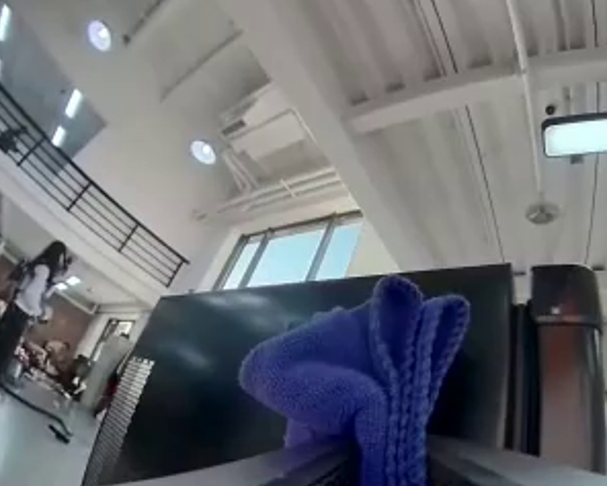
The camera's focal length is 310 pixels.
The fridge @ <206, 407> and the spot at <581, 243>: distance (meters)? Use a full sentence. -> The direct distance between the fridge @ <206, 407> and the spot at <581, 243> works out to 2.77 metres.
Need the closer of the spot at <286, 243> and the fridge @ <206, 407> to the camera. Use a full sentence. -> In the depth comparison of the spot at <286, 243> and the fridge @ <206, 407>, the closer one is the fridge @ <206, 407>.
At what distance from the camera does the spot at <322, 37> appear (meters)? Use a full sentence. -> Along the camera's viewing axis, the spot at <322, 37> is 1.62 metres out.
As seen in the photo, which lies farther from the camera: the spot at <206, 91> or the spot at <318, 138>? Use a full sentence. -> Out of the spot at <206, 91> and the spot at <318, 138>, the one further from the camera is the spot at <206, 91>.
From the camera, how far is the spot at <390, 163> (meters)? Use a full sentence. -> The spot at <390, 163> lies at roughly 2.08 metres from the camera.
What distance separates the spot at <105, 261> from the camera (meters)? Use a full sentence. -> The distance between the camera and the spot at <105, 261> comes out to 5.86 metres.
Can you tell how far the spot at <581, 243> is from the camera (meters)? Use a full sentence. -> From the look of it, the spot at <581, 243> is 1.82 metres from the camera.
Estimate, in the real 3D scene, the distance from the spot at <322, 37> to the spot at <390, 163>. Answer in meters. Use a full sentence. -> The distance from the spot at <322, 37> to the spot at <390, 163> is 0.91 metres.
